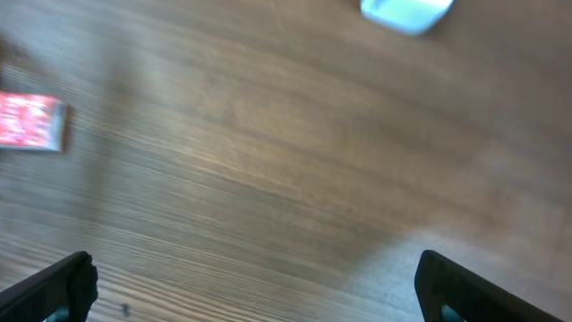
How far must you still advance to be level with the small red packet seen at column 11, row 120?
0.201 m
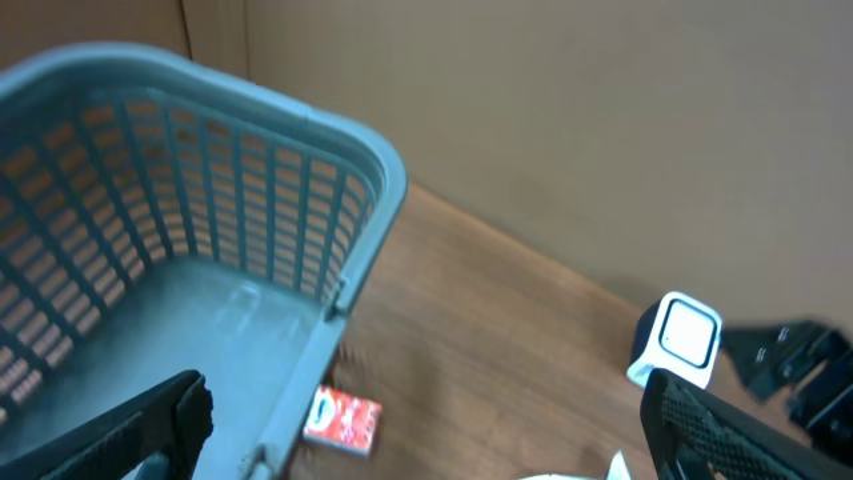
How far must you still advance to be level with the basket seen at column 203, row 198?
0.358 m
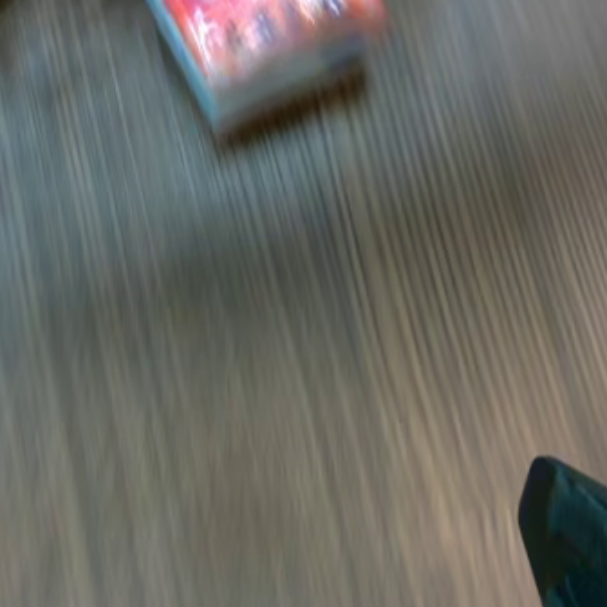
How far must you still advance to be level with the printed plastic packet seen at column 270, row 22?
0.093 m
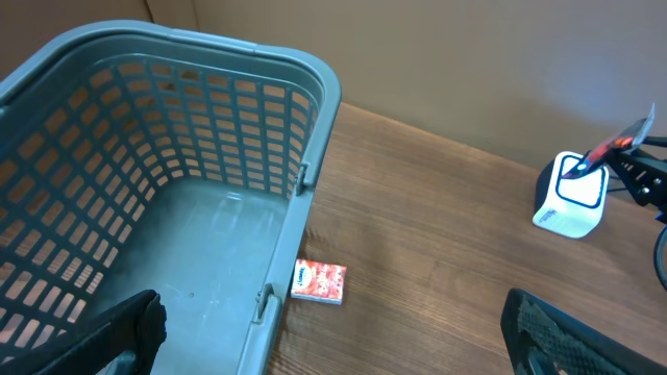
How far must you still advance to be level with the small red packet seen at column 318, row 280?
0.302 m
